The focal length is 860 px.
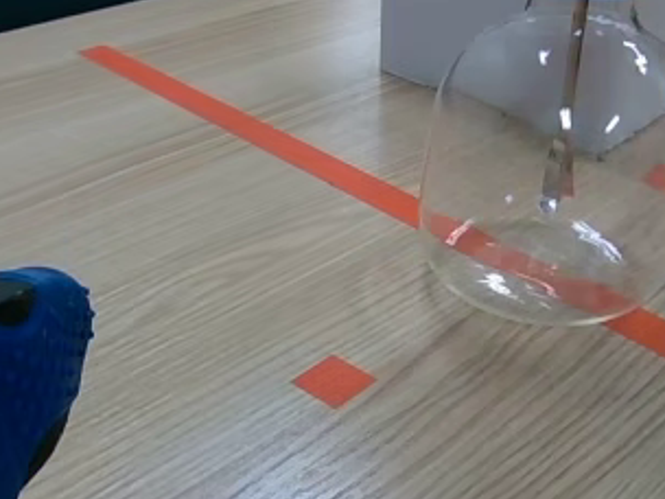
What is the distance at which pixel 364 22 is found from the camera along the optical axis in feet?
1.92

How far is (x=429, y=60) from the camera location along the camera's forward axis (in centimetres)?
48.2

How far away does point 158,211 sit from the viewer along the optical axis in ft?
1.21

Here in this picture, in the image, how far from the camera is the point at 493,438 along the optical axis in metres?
0.25

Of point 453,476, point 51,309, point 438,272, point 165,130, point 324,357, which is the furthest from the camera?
point 165,130

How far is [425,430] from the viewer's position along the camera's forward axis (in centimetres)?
25.7

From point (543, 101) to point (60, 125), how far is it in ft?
0.87

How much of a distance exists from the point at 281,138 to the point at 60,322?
1.095 feet

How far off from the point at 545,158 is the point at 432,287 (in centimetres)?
7.4

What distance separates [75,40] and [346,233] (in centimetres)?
28.2

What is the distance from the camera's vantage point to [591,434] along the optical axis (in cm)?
25.7

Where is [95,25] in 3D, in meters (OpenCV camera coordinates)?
(-0.153, -0.144, 0.572)

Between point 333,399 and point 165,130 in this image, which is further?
point 165,130

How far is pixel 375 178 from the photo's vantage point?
1.301 feet

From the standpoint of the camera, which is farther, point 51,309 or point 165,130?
point 165,130

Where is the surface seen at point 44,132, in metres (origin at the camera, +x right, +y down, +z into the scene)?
(-0.141, -0.057, 0.432)

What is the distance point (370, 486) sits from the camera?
0.24 metres

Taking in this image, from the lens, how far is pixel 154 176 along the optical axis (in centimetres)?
39.5

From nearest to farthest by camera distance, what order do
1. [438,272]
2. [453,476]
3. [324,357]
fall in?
[453,476] < [324,357] < [438,272]

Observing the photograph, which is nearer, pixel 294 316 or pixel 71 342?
pixel 71 342

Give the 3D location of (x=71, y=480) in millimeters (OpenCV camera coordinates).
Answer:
(-73, 65, 238)

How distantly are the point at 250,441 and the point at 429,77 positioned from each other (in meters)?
0.29

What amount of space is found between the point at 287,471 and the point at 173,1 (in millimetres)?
454
